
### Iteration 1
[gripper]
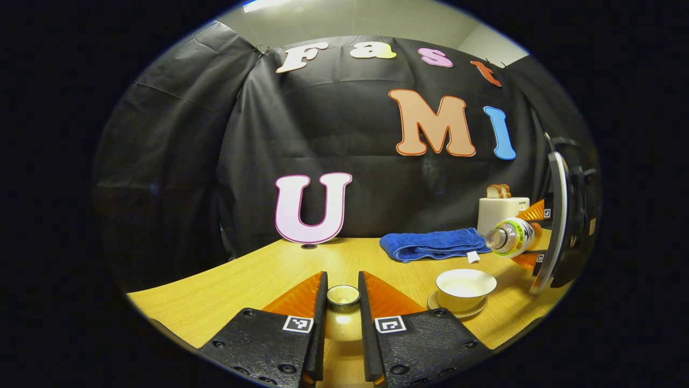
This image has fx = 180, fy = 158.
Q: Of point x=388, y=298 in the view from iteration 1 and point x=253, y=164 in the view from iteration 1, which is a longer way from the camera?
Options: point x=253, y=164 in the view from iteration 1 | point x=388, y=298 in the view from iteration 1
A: point x=253, y=164 in the view from iteration 1
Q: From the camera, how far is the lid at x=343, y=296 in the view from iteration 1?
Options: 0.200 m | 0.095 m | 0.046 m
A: 0.095 m

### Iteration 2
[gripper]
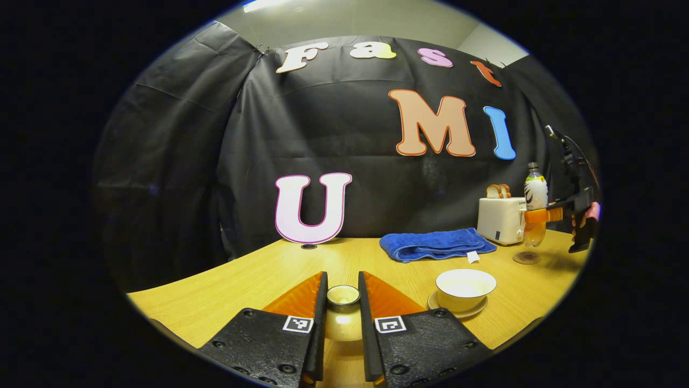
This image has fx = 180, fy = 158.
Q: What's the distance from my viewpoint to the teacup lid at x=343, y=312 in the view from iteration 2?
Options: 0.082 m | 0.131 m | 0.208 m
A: 0.082 m
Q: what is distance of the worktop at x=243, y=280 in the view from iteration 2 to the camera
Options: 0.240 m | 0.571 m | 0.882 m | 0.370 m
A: 0.240 m
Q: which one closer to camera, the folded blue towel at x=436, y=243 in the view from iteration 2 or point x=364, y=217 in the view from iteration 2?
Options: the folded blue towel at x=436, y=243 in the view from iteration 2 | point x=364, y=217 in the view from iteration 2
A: the folded blue towel at x=436, y=243 in the view from iteration 2
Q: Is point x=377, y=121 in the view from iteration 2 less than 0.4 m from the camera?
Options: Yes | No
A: No
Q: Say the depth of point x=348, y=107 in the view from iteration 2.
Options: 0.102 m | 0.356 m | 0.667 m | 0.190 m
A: 0.667 m
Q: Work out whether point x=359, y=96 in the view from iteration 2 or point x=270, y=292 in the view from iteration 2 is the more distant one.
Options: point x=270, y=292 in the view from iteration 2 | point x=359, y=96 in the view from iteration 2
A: point x=359, y=96 in the view from iteration 2
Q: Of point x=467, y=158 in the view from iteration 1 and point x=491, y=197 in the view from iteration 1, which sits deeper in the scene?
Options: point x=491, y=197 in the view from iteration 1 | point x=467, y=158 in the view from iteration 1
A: point x=467, y=158 in the view from iteration 1
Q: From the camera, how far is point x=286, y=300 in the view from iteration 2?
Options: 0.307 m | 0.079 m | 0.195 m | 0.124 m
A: 0.079 m
